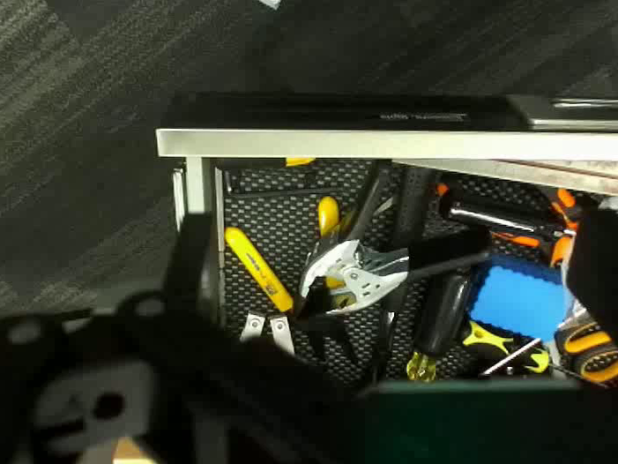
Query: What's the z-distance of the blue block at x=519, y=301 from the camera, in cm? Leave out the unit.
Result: 52.3
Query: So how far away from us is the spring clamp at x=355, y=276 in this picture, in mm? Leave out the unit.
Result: 512
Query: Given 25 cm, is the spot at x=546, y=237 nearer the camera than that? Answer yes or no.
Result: no
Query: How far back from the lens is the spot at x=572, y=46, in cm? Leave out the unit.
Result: 123.8
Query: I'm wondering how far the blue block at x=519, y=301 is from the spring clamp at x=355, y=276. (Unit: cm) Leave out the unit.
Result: 13.4
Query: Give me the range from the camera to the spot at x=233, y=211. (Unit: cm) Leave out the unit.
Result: 49.8
